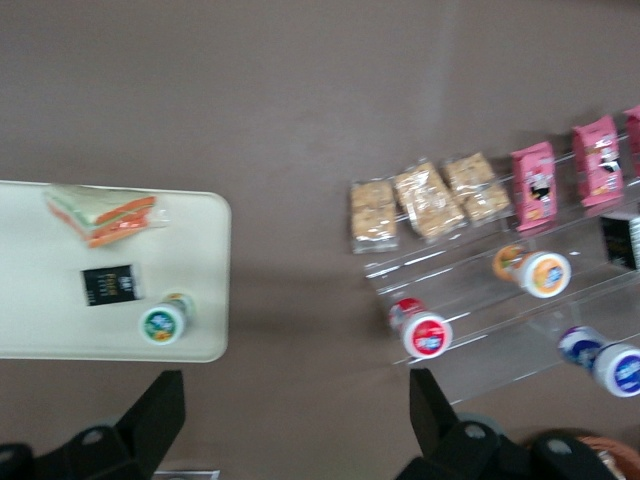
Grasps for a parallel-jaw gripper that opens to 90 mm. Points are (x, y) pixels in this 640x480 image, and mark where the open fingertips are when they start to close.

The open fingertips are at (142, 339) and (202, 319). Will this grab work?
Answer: Yes

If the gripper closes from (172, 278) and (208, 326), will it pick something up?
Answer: No

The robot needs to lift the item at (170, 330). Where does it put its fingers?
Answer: [[148, 300], [188, 336]]

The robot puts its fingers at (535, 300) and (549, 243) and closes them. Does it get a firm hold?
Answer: Yes

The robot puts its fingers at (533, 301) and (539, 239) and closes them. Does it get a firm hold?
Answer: Yes

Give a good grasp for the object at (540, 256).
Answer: [[522, 298], [543, 242]]

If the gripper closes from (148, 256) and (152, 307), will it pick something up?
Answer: No

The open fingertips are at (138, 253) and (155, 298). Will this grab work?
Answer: No

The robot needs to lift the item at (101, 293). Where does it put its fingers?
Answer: [[112, 258], [121, 305]]

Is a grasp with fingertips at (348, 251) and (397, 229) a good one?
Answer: Yes

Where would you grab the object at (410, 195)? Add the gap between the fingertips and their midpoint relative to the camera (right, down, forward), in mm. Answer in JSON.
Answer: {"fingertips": [[345, 236], [397, 217]], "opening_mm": 84, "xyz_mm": [71, -21, 582]}

